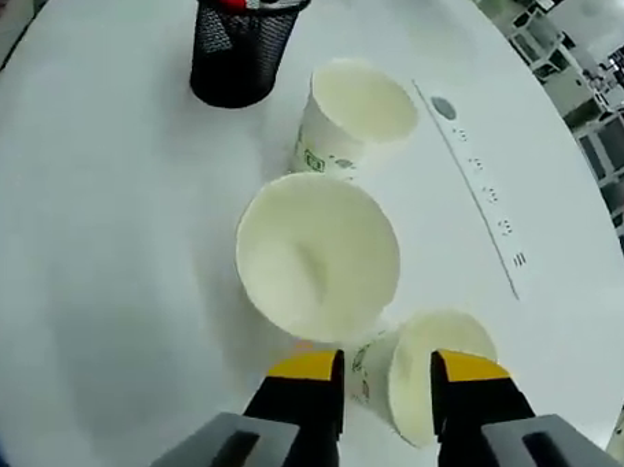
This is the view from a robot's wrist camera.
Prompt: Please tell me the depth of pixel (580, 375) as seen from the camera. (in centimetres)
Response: 24.2cm.

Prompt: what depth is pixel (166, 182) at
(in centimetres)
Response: 18.6cm.

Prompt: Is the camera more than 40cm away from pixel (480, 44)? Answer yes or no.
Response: Yes.

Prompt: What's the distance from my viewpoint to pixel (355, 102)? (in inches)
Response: 6.0in.

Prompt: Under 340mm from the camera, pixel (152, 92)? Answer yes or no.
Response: Yes.

